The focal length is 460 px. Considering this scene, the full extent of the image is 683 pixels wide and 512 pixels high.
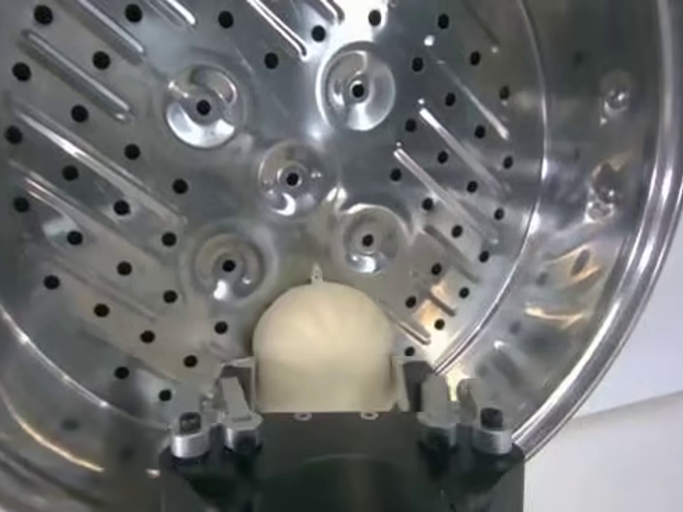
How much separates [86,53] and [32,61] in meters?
0.02

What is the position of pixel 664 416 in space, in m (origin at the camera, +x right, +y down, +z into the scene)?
(0.388, 0.194, 0.579)

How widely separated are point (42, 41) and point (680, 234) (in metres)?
0.59

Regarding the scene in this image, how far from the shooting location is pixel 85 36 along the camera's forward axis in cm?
17.1

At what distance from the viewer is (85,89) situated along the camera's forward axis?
0.20 m

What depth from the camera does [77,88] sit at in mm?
198

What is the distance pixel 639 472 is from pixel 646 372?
0.12 metres

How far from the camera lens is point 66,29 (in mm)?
171

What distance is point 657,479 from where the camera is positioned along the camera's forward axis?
19.21 inches

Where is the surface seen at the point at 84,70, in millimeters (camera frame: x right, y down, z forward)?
(-111, -80, 189)

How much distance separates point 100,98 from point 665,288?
581mm

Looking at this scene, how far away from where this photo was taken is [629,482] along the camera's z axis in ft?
1.59

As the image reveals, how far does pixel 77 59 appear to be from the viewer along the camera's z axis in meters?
0.18

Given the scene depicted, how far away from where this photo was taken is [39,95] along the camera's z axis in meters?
0.19
